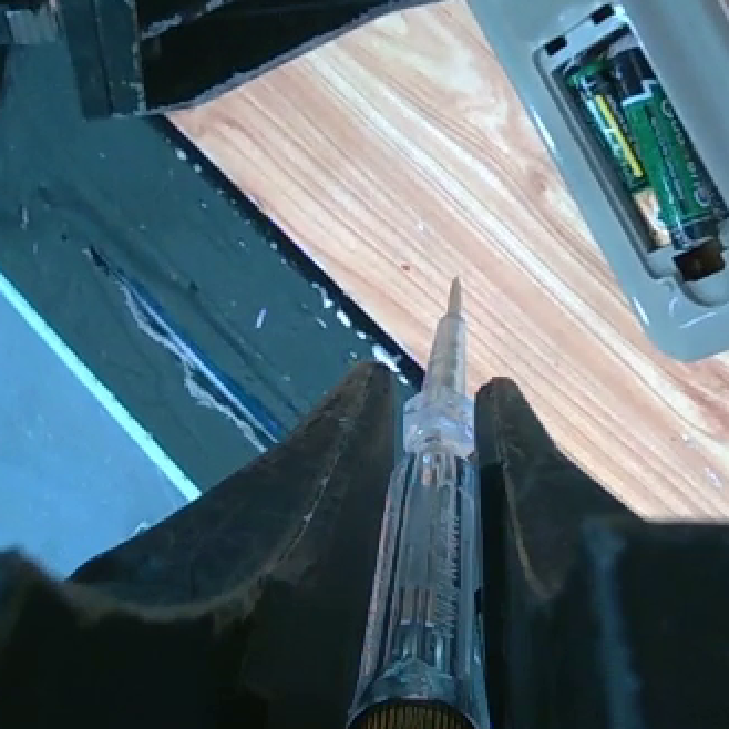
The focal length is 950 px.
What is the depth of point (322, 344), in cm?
30.5
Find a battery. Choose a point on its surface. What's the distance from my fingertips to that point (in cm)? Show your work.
Where the fingertips would meet: at (432, 389), depth: about 14.9 cm
Battery: at (692, 211), depth: about 20.0 cm
Forward = object depth - fingertip depth = 20.0 - 14.9 = 5.1 cm
Right of the fingertips: about 5.3 cm
Down from the fingertips: about -3.1 cm
Straight-line distance = sqrt(forward^2 + right^2 + down^2) = sqrt(5.1^2 + 5.3^2 + (-3.1)^2) = 8.0 cm
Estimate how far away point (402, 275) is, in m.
0.28
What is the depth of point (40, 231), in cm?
36.5
